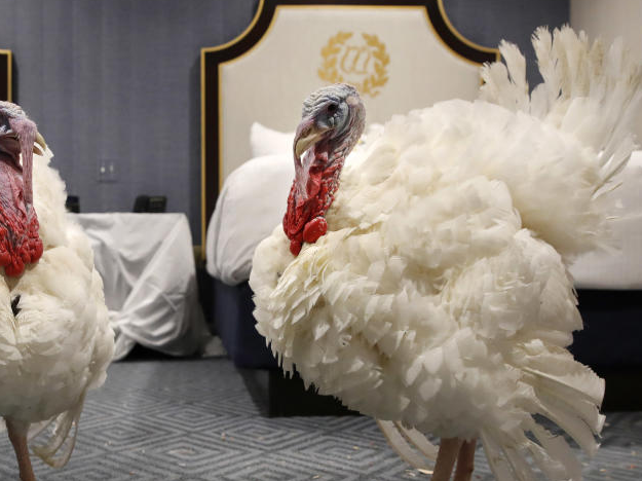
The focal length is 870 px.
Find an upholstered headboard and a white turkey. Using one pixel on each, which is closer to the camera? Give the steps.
Upholstered headboard: pixel (326, 54), depth: about 414.6 cm
White turkey: pixel (455, 266), depth: about 147.0 cm
Compare the depths: 147.0 < 414.6
Closer to the camera: white turkey
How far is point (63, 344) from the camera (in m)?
1.476
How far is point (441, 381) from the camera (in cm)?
143.3
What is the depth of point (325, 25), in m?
4.136
